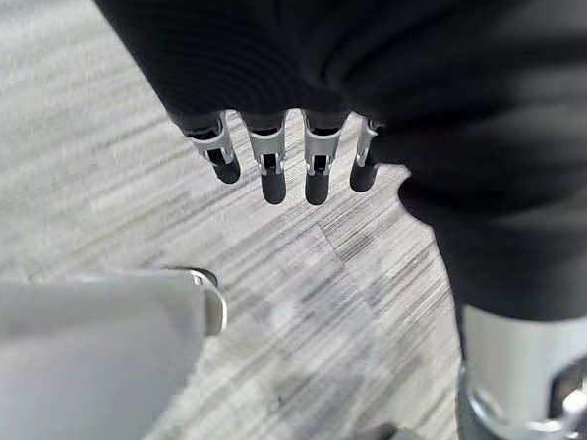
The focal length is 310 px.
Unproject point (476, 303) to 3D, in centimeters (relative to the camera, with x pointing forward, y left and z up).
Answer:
(7.2, -4.4, -2.0)

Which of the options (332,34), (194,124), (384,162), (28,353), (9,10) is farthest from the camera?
(9,10)

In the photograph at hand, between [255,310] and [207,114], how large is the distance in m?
0.474

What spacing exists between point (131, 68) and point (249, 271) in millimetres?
375

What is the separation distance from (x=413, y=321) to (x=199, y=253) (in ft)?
1.556

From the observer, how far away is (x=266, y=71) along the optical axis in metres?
0.076

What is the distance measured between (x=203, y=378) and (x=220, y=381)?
3.0 centimetres

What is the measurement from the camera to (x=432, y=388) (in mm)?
661

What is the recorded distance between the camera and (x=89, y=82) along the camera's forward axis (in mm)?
485

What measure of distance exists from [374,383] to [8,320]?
0.606 meters

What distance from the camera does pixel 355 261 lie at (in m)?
0.618

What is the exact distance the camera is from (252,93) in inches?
3.44

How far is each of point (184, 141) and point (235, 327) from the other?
0.324m

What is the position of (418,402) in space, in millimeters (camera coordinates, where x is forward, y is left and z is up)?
(644, -273, -399)

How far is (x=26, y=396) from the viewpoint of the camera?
0.173m

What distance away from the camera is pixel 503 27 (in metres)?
0.039

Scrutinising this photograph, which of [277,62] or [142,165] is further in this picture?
[142,165]

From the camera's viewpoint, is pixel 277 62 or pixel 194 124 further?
pixel 194 124

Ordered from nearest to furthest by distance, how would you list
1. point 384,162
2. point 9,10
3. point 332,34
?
1. point 332,34
2. point 384,162
3. point 9,10

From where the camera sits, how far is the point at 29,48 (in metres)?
0.462

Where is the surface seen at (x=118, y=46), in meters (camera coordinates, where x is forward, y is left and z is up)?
(0.507, 0.272, 0.270)

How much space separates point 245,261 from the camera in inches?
21.19

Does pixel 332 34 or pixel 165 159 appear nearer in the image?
pixel 332 34
